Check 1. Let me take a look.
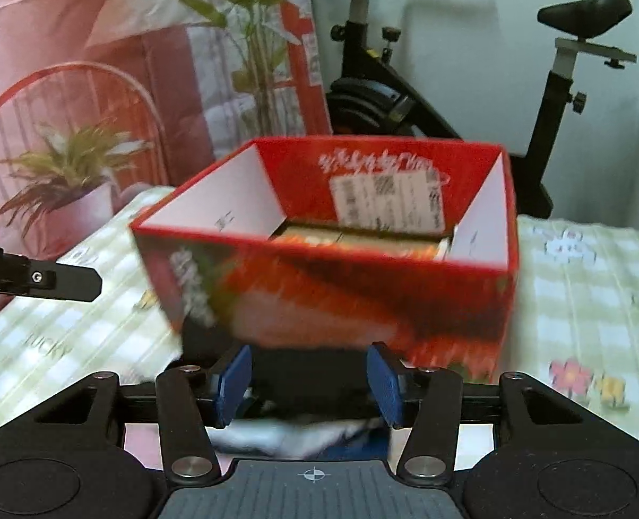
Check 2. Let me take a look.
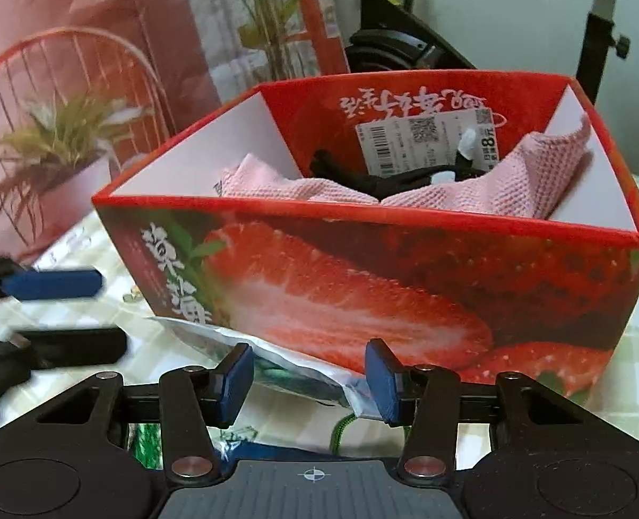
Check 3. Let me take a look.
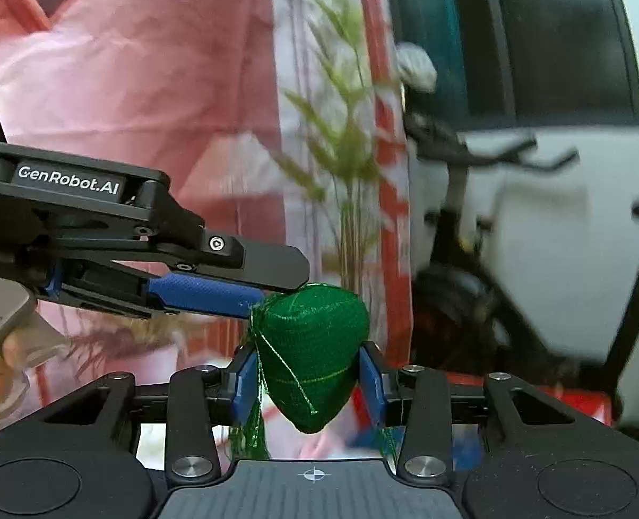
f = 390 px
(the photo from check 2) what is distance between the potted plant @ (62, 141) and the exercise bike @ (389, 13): ~836 mm
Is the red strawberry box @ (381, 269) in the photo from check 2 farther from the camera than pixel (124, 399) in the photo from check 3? yes
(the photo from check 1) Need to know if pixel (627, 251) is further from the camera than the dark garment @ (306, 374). yes
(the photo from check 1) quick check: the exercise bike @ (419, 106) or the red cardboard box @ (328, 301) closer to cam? the red cardboard box
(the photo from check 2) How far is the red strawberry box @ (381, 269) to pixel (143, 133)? ~638 mm
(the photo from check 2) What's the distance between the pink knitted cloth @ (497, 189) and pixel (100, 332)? ~253 mm
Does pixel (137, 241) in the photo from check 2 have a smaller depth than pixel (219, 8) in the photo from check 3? yes
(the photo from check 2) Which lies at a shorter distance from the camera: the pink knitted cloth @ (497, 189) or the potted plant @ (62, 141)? the pink knitted cloth
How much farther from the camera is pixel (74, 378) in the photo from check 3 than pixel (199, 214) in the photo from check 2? 383 mm
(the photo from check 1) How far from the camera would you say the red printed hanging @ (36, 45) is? ~473 mm
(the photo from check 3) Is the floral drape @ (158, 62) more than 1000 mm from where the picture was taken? no
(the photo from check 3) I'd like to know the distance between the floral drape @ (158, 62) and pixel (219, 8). ~180 mm
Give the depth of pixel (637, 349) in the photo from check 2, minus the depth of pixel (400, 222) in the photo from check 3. -842 mm
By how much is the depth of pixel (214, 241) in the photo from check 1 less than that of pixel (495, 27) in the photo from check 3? 934 mm
